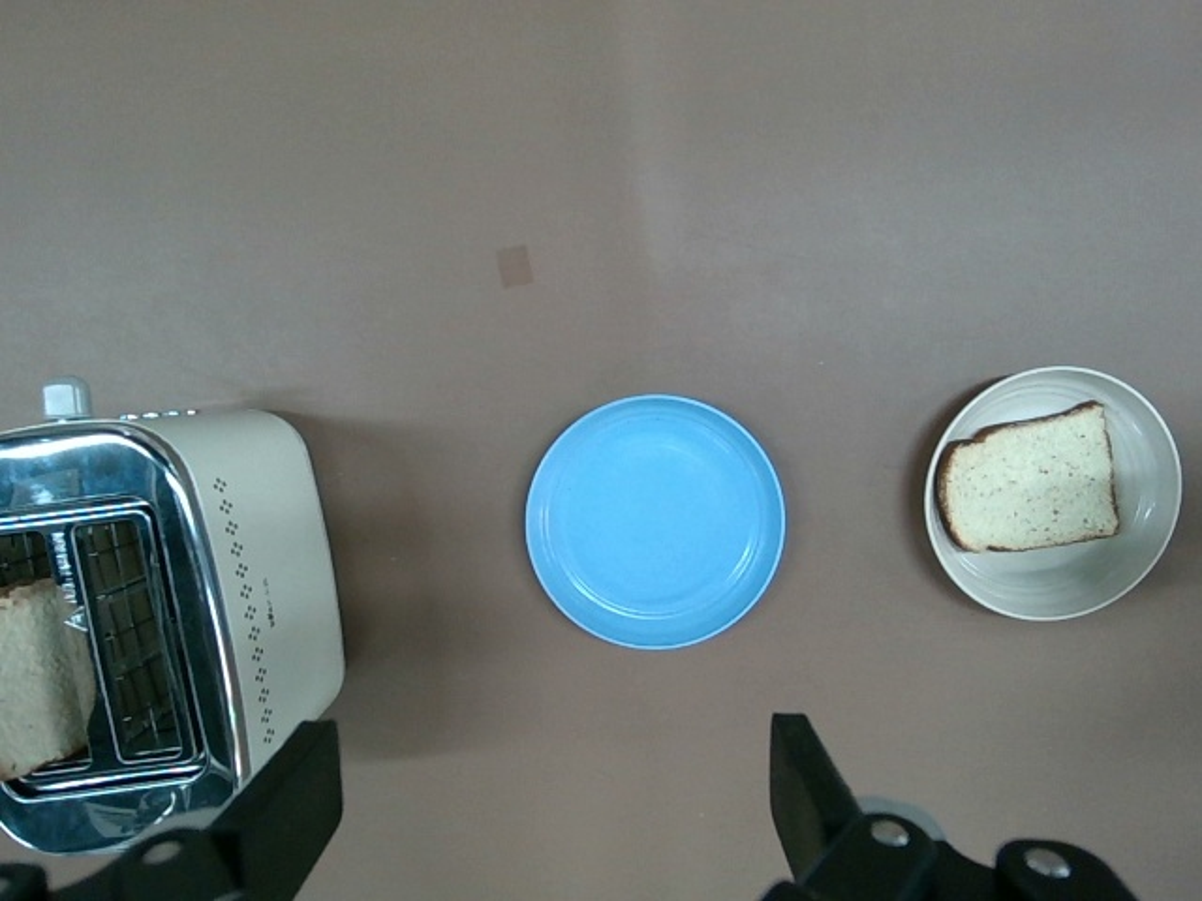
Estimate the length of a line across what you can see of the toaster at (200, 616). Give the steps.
True size: about 18.4 cm
Endpoints: (66, 616), (339, 616)
Size in pixels = 339 - 66 = 273 px
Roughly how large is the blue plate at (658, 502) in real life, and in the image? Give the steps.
True size: about 19.8 cm
Endpoints: (526, 522), (784, 522)
Size in pixels = 784 - 526 = 258 px
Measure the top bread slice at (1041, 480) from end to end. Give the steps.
True size: about 13.8 cm
Endpoints: (938, 501), (1113, 466)
Size in pixels = sqrt((1113 - 938)^2 + (501 - 466)^2) = 178 px
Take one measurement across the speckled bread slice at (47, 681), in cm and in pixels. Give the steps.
True size: about 10.1 cm
Endpoints: (47, 580), (47, 763)
Size in pixels = 763 - 580 = 183 px
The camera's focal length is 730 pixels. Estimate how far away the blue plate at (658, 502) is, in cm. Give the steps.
Distance from the camera = focal length * true size / size in pixels = 730 * 19.8 / 258 = 56.0 cm
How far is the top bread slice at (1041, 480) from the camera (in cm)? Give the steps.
Distance from the camera = focal length * true size / size in pixels = 730 * 13.8 / 178 = 56.6 cm
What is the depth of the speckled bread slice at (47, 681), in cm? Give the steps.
Distance from the camera = focal length * true size / size in pixels = 730 * 10.1 / 183 = 40.3 cm
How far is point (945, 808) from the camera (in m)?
0.607
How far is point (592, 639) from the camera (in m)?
0.589
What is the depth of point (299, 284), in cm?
55.8
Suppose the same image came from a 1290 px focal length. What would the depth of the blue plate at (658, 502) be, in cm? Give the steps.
Distance from the camera = focal length * true size / size in pixels = 1290 * 19.8 / 258 = 99.0 cm
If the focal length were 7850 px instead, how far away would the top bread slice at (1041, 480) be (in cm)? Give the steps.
Distance from the camera = focal length * true size / size in pixels = 7850 * 13.8 / 178 = 608.6 cm
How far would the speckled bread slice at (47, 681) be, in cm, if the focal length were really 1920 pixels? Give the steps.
Distance from the camera = focal length * true size / size in pixels = 1920 * 10.1 / 183 = 106.0 cm
